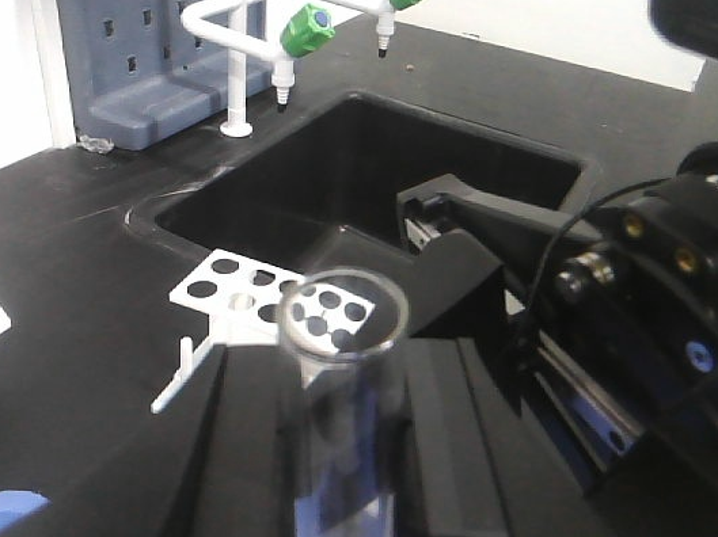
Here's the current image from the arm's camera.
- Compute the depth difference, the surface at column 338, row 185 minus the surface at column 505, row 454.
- 41.6 in
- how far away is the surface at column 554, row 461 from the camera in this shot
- 3.6 in
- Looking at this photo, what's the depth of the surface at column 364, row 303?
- 4.3 in
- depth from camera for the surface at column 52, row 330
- 23.2 in
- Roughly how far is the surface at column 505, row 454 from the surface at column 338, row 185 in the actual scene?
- 42.2 in
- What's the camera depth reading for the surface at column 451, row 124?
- 40.5 in
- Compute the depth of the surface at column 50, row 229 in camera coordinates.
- 27.8 in
